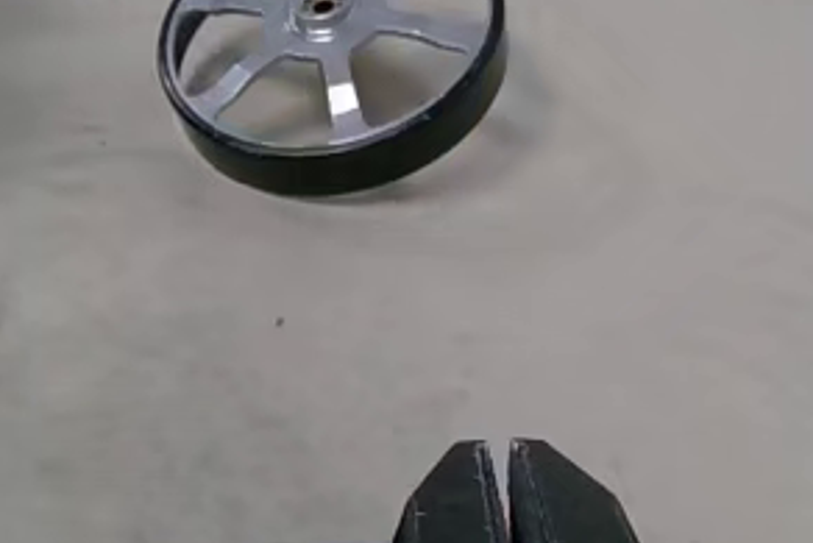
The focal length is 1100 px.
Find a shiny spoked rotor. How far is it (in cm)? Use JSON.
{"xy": [341, 4], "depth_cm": 23.9}
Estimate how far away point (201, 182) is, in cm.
23.8
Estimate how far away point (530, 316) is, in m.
0.214
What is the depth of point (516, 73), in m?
0.273
